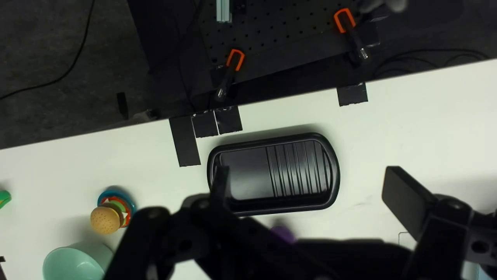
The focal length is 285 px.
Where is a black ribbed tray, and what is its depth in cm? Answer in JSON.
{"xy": [276, 175], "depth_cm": 57.7}
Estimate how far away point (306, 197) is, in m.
0.569
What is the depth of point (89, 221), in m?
0.712
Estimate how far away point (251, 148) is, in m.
0.573
